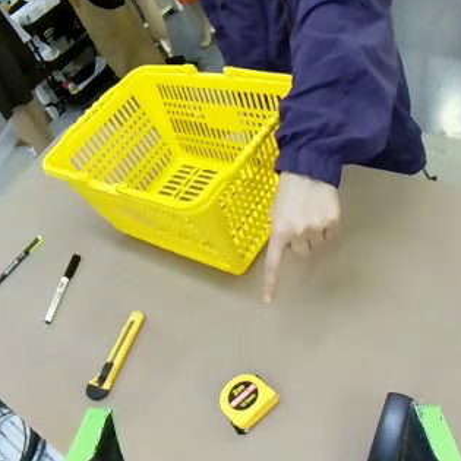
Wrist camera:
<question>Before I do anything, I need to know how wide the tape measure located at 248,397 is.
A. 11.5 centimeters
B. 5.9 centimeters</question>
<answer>B. 5.9 centimeters</answer>
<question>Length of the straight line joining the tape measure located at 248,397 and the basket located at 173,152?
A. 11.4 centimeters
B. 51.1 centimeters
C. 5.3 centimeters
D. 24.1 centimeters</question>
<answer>B. 51.1 centimeters</answer>
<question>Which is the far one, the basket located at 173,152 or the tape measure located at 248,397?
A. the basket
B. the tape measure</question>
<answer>A. the basket</answer>
